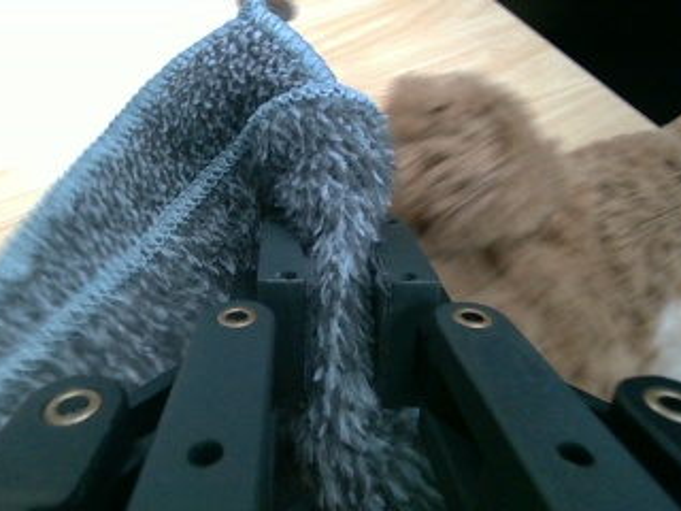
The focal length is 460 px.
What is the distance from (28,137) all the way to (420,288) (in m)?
0.261

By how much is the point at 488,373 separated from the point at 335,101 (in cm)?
6.8

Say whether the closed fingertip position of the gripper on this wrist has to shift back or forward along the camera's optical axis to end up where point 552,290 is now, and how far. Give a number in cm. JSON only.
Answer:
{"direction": "forward", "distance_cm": 5.2}

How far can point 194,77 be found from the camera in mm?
123

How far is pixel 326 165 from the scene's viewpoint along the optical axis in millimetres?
100

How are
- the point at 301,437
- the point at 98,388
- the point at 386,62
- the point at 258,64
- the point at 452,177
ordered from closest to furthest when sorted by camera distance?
1. the point at 98,388
2. the point at 301,437
3. the point at 258,64
4. the point at 452,177
5. the point at 386,62

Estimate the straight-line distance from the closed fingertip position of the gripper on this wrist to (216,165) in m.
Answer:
0.043

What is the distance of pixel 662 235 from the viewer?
0.626 ft

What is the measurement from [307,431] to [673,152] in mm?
208

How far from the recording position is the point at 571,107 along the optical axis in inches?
17.04

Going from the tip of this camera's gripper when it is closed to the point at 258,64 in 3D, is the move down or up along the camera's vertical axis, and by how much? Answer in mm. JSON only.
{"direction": "up", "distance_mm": 46}

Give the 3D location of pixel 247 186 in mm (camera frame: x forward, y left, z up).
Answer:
(123, 25, 19)

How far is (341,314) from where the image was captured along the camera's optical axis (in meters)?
0.088

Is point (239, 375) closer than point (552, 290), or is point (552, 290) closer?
point (239, 375)

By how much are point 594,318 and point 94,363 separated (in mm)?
162

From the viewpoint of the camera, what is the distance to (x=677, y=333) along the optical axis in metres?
0.190

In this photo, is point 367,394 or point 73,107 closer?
point 367,394

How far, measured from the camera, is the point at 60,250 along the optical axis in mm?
125

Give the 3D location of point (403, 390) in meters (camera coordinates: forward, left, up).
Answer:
(0.087, -0.011, -0.025)

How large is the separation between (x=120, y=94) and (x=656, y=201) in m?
0.292

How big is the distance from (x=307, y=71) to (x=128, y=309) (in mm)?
82

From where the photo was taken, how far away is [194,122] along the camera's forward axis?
12.7 centimetres

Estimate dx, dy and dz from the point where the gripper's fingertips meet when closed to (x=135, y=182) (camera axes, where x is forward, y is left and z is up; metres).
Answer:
(0.021, 0.055, 0.017)

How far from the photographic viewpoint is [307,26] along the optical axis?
0.383 m

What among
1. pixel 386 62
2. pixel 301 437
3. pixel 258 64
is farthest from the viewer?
pixel 386 62

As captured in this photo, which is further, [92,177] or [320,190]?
[92,177]

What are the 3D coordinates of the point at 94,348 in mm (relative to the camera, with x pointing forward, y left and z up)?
(122, 68, -26)
